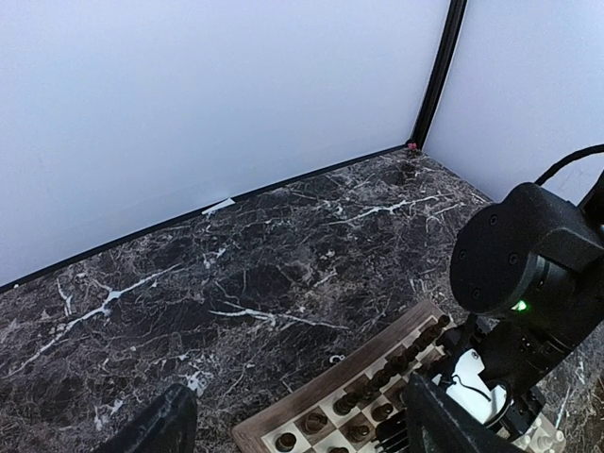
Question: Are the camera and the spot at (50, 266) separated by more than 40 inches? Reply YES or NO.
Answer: NO

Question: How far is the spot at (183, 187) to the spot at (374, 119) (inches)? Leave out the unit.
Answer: 17.5

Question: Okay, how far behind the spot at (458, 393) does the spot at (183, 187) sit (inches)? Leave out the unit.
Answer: 12.8

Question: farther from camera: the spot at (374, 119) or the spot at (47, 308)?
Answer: spot at (374, 119)

